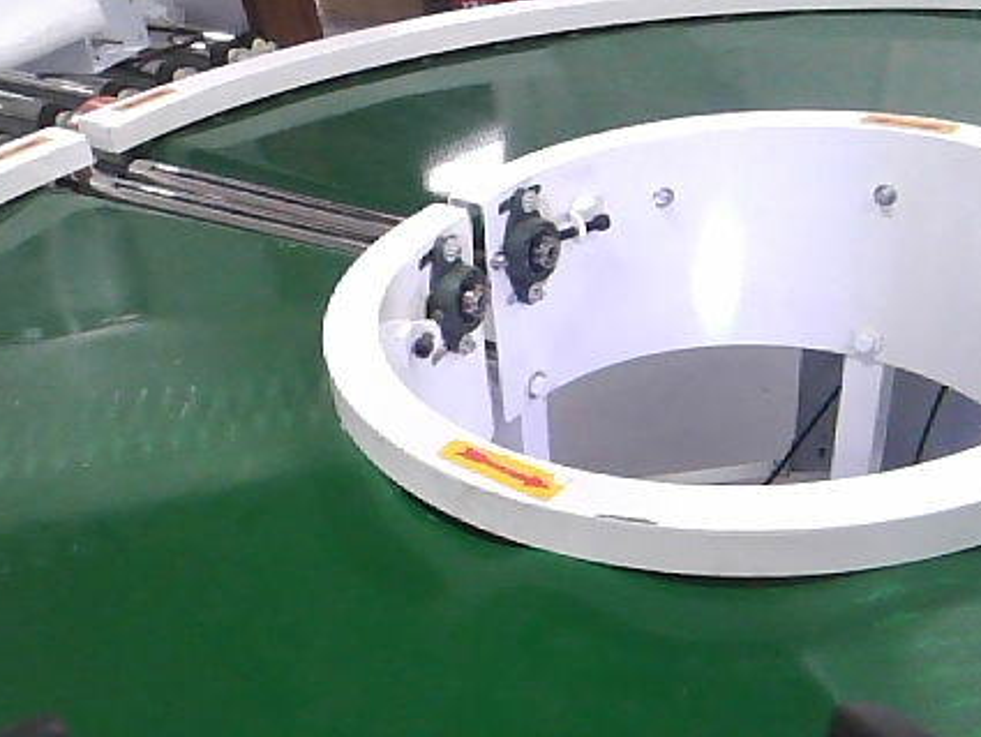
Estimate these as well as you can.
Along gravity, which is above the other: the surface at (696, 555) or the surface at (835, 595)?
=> The surface at (696, 555)
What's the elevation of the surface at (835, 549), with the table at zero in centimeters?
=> 2 centimetres
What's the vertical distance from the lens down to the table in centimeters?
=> 41 centimetres
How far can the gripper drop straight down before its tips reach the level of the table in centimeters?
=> 31 centimetres
